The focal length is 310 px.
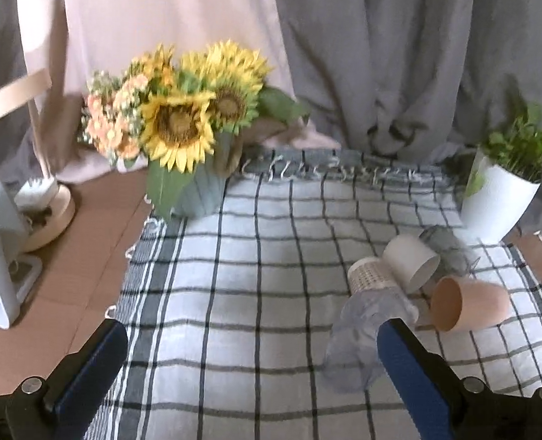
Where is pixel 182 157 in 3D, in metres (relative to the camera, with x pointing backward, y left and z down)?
(-0.334, 0.100, -0.073)

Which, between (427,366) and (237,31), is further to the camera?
(237,31)

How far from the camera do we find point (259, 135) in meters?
0.591

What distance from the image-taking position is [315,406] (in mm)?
275

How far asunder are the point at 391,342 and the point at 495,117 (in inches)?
25.06

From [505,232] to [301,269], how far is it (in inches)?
16.25

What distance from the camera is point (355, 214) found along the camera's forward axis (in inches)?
20.43

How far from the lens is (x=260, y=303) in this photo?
373 mm

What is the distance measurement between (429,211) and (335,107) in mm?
274

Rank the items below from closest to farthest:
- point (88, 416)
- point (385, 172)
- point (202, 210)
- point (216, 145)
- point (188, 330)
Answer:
point (88, 416), point (188, 330), point (216, 145), point (202, 210), point (385, 172)

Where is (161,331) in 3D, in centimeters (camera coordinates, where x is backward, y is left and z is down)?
(-33.4, 13.1, 13.3)

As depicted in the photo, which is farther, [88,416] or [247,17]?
[247,17]

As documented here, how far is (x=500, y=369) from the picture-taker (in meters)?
0.288

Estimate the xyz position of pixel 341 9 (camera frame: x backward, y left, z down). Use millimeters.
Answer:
(-387, -114, -330)

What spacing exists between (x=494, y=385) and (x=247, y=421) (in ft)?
1.035

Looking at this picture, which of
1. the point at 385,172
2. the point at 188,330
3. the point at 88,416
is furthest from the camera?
the point at 385,172

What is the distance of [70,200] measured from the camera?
19.08 inches

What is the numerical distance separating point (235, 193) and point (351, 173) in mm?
233

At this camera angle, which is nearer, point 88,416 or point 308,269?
point 88,416

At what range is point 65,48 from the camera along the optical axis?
44.8cm

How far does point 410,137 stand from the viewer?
554 mm

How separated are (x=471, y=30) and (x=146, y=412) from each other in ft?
2.564

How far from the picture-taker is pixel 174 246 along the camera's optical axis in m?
0.445
